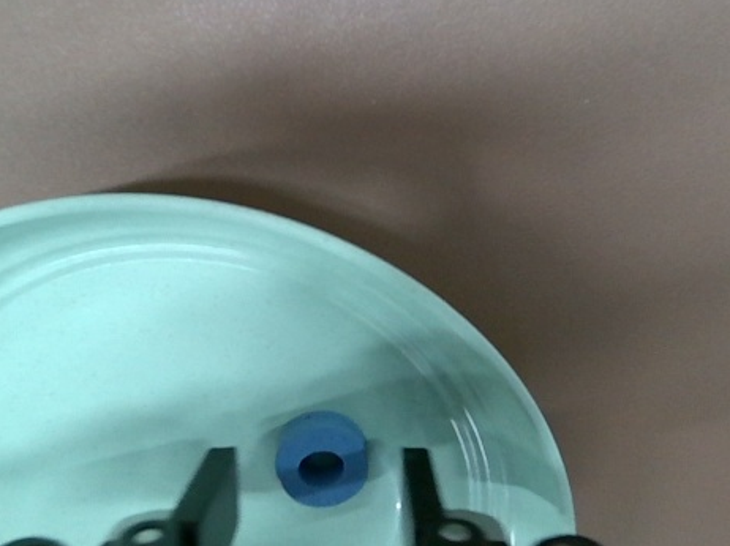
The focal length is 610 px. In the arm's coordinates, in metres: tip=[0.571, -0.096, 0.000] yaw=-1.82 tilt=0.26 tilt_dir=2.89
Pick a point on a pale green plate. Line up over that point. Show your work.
Pale green plate: pixel (54, 354)
Spot straight below the gripper: (317, 481)
Gap right in the image ≈ -0.066 m
Gap up in the image ≈ 0.038 m
Image right, in the arm's axes = (cos(yaw), sin(yaw)) = (cos(-1.82), sin(-1.82)) = (-0.247, -0.969)
Image up, in the arm's axes = (-sin(yaw), cos(yaw)) = (0.969, -0.247)
Move = gap right * image right + gap up * image up = -0.066 * (-0.247, -0.969) + 0.038 * (0.969, -0.247) = (0.053, 0.055) m
Goal = tip + move = (0.571, -0.096) + (0.053, 0.055) = (0.624, -0.041) m
Distance to move = sqrt(0.053^2 + 0.055^2) = 0.076 m
Lined up before moving (within 0.02 m)? 0.076 >= 0.02, so no
